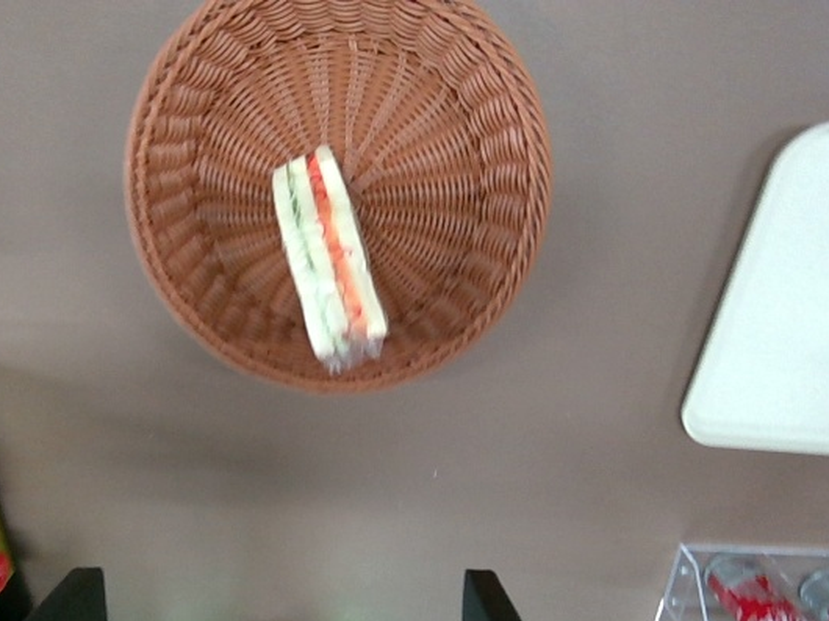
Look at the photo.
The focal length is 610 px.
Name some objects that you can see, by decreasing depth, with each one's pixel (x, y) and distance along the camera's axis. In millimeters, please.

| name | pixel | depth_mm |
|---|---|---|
| brown wicker basket | [434, 121] | 435 |
| wrapped sandwich | [344, 319] | 386 |

